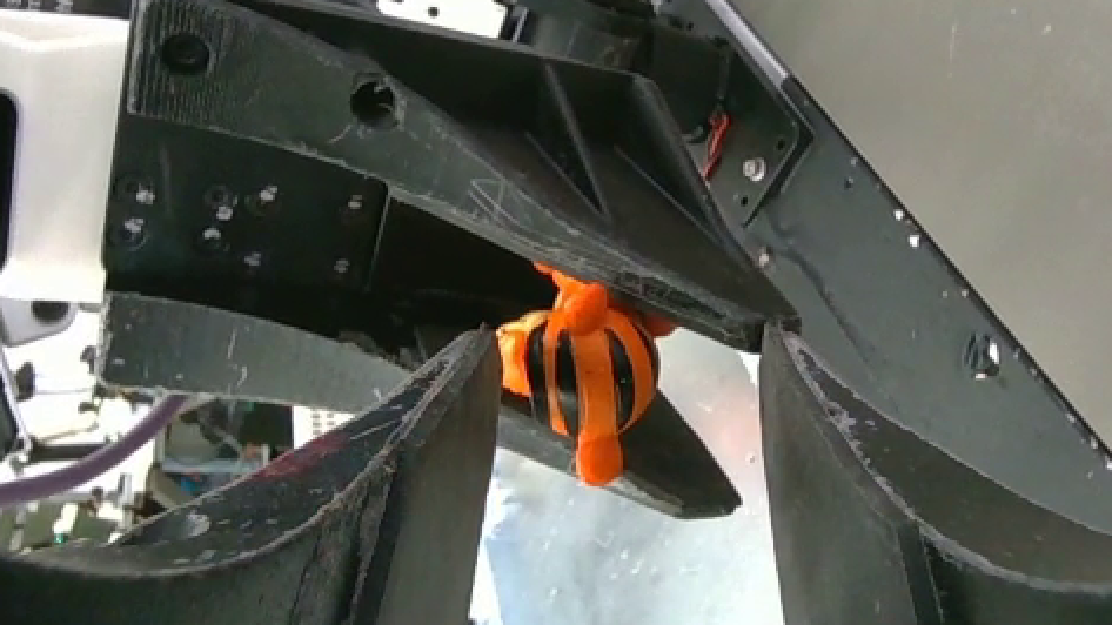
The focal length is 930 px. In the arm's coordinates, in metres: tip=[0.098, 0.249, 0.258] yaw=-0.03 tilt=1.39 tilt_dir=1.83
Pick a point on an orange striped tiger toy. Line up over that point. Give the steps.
Orange striped tiger toy: pixel (581, 360)
Going straight down, the gripper lands at: (628, 346)
Error right in the image: about -0.006 m
Error up in the image: about -0.002 m
Image right, in the arm's axes = (cos(yaw), sin(yaw)) = (cos(-0.03), sin(-0.03)) = (1.000, -0.030)
Image up, in the arm's axes = (-sin(yaw), cos(yaw)) = (0.030, 1.000)
Move = error right * image right + error up * image up = -0.006 * (1.000, -0.030) + (-0.002) * (0.030, 1.000) = (-0.006, -0.002) m
Target = tip + move = (0.098, 0.249) + (-0.006, -0.002) = (0.092, 0.247) m
Length of the move = sqrt((-0.006)^2 + (-0.002)^2) = 0.006 m
Lined up to begin with (within 0.02 m)? 0.006 < 0.02, so yes
